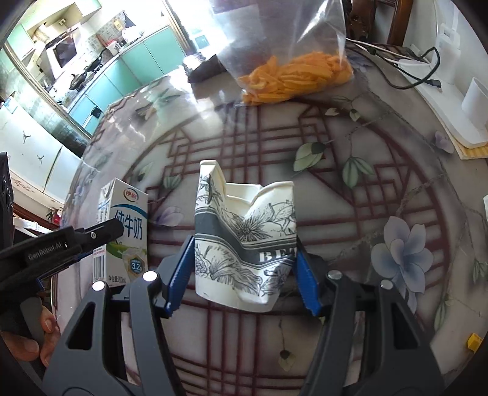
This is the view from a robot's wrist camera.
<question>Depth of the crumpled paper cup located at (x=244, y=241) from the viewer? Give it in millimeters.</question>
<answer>104</answer>
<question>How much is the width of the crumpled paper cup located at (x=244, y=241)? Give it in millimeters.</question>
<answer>56</answer>
